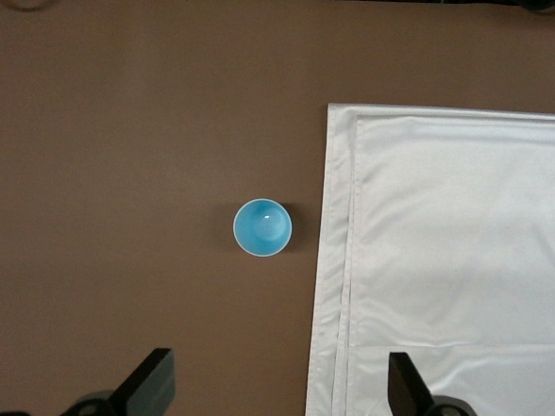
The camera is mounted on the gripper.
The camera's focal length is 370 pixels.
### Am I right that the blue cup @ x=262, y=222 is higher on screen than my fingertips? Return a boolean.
True.

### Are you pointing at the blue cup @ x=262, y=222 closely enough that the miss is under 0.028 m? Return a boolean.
False

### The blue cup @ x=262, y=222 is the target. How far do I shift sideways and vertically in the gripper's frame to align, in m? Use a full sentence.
Aligning the claw with the blue cup @ x=262, y=222 in the end effector's frame takes 0.055 m left and 0.040 m up.

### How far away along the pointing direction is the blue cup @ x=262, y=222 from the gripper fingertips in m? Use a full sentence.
The remaining forward travel before the fingers are even with the blue cup @ x=262, y=222 is 0.403 m.

